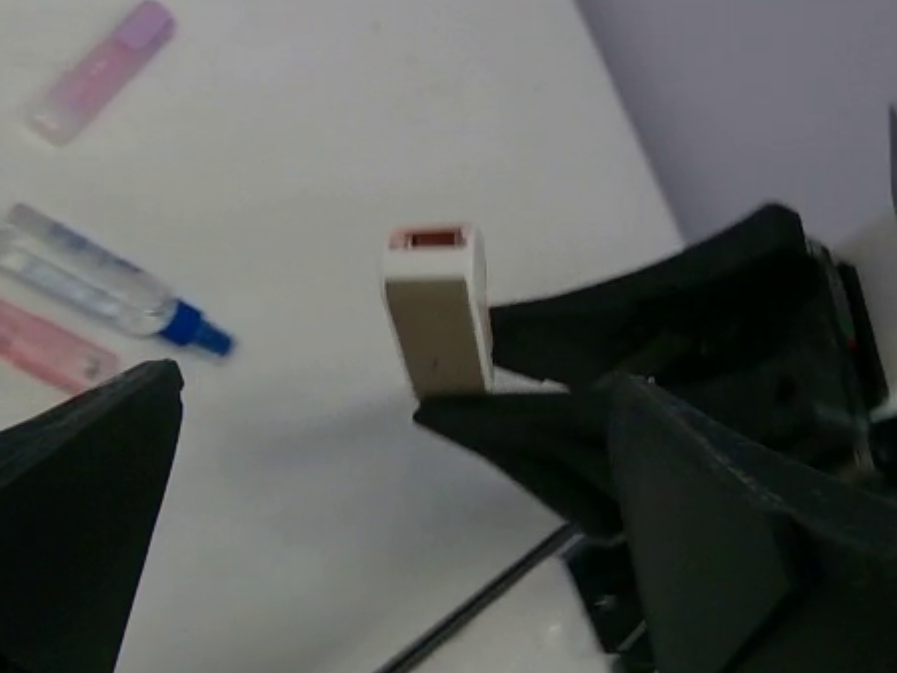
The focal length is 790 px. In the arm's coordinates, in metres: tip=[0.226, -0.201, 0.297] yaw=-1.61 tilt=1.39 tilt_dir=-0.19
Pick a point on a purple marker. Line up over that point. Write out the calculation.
Purple marker: pixel (89, 85)
Spot straight below the gripper: (6, 549)
Offset right in the picture ≈ -0.017 m (as if seen from straight overhead; perspective puts the point's pixel right of the landing spot)
Offset up in the picture ≈ 0.242 m
Picture right, in the arm's axes = (cos(yaw), sin(yaw)) = (cos(-1.61), sin(-1.61)) = (-0.039, -0.999)
Picture up, in the arm's axes = (-sin(yaw), cos(yaw)) = (0.999, -0.039)
Move = offset right × picture right + offset up × picture up = -0.017 × (-0.039, -0.999) + 0.242 × (0.999, -0.039) = (0.242, 0.008) m
New position = tip + move = (0.226, -0.201) + (0.242, 0.008) = (0.468, -0.193) m
Length of the move = √(0.242² + 0.008²) = 0.242 m
Lined up already (within 0.02 m)? 0.242 ≥ 0.02, so no
